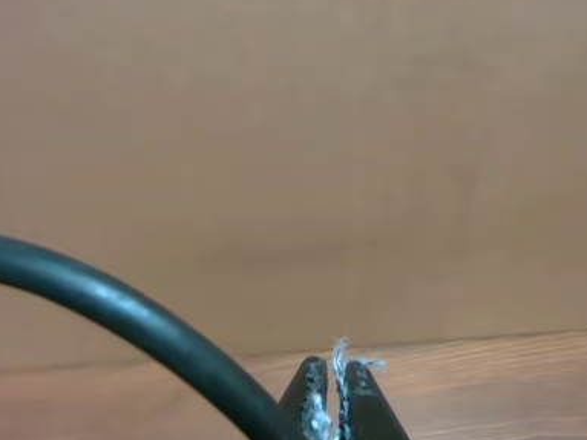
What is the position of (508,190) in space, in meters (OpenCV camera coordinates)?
(0.254, -0.034, 0.568)

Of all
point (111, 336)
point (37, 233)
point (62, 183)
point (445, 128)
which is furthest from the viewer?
point (111, 336)

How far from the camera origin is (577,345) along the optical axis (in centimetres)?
71.7

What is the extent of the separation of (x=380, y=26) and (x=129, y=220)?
0.345 metres

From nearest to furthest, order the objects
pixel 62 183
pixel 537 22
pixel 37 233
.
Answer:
pixel 537 22 → pixel 62 183 → pixel 37 233

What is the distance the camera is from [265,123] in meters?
0.511

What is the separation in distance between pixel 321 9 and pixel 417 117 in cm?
14.8

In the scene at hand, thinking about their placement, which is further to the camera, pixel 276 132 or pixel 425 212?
pixel 425 212

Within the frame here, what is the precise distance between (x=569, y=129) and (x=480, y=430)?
0.391 m

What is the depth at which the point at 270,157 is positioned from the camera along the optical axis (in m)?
0.535

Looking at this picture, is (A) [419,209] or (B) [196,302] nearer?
(A) [419,209]

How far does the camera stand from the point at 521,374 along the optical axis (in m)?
0.683

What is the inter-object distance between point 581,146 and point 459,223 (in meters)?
0.163

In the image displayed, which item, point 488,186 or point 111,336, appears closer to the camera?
point 488,186

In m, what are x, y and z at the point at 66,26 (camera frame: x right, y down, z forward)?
(-0.198, -0.170, 0.451)

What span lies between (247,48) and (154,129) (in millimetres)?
128

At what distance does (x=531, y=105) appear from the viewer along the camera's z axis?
49.9 cm

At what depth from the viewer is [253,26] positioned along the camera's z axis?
451 millimetres

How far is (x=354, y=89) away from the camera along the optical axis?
1.604 ft

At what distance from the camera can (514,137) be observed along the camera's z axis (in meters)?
0.524

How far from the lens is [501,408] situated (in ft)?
2.121

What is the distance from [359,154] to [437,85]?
10.9 centimetres

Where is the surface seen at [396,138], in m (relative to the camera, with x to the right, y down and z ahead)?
(0.110, -0.087, 0.524)
